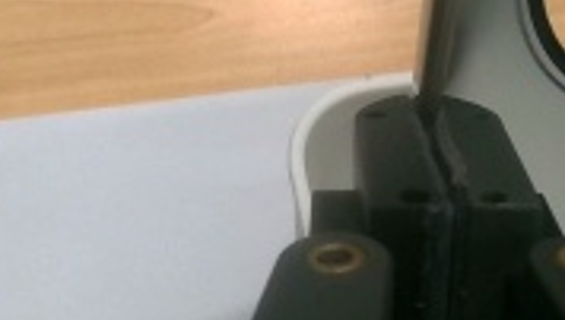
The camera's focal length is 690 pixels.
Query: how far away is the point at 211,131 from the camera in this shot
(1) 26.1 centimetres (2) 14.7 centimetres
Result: (1)
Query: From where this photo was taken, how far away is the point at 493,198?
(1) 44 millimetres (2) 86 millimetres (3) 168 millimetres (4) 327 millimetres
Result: (2)
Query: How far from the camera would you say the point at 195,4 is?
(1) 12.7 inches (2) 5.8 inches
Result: (1)
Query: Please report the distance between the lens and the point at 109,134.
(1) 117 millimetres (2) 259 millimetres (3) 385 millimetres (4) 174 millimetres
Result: (2)
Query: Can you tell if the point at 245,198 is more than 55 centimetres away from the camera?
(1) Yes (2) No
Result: (2)
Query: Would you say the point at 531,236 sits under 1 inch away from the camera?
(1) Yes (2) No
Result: (2)
